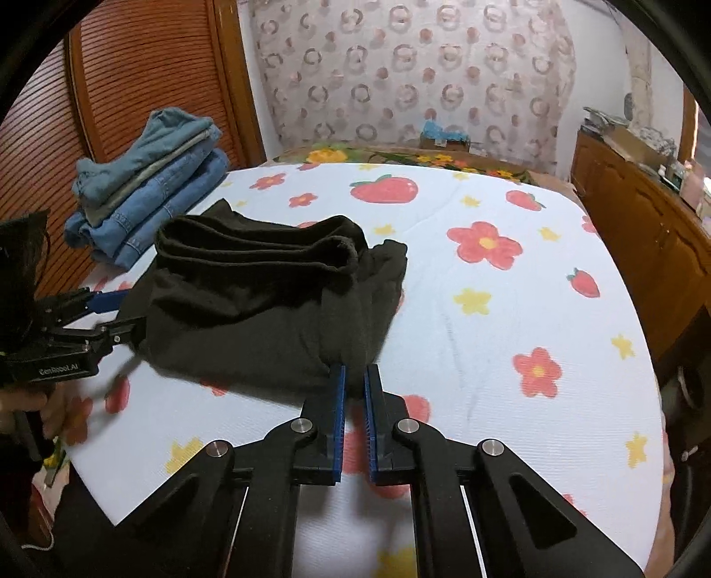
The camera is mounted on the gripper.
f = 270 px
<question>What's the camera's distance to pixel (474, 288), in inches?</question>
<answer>7.0 inches.</answer>
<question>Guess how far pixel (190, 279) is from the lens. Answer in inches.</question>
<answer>6.0 inches.</answer>
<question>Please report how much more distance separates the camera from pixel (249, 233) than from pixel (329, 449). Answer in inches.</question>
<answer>3.6 inches.</answer>
